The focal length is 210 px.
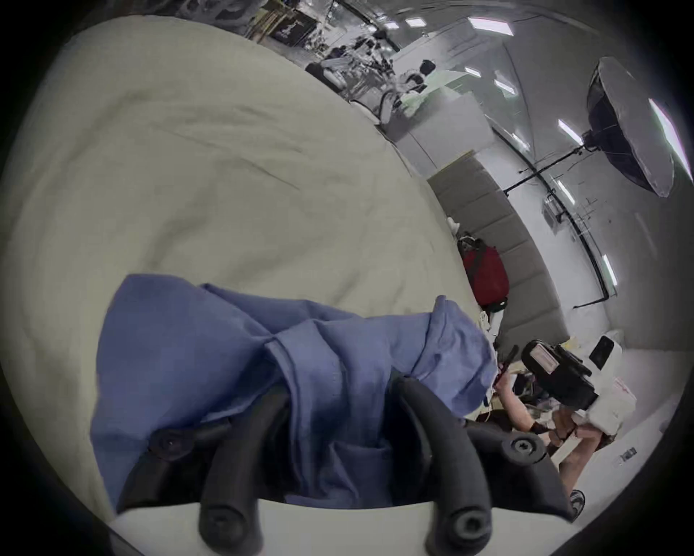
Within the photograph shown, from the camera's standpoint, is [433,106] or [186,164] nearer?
[186,164]

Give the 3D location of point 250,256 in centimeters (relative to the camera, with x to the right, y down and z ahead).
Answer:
(-6.0, -1.4, 11.8)

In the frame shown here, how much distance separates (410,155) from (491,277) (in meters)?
2.88

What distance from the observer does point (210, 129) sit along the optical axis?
4.84 inches

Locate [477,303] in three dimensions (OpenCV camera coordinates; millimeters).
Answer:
(505, 96, 700)

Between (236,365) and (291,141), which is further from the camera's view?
(291,141)

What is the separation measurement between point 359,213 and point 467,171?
1076 mm

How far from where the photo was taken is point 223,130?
0.13 meters

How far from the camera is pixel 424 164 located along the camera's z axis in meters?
2.88

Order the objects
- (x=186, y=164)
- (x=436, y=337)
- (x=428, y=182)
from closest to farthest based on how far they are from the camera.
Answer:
1. (x=186, y=164)
2. (x=436, y=337)
3. (x=428, y=182)

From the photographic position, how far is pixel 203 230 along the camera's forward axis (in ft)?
0.33

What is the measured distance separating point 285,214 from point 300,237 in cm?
2.3

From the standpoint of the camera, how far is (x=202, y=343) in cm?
7.4

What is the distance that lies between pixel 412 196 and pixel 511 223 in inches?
23.83

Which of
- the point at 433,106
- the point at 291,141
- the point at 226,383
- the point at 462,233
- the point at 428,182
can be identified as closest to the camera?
the point at 226,383

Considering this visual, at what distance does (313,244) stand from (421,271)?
230mm

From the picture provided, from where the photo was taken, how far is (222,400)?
0.07 metres

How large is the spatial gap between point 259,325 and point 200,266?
4.6 centimetres

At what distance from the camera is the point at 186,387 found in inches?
2.43

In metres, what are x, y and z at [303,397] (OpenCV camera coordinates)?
(-0.019, 0.050, 0.077)

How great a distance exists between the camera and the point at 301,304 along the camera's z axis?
0.12 metres

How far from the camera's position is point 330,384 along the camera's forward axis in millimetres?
84

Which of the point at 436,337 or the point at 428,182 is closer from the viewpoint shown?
the point at 436,337
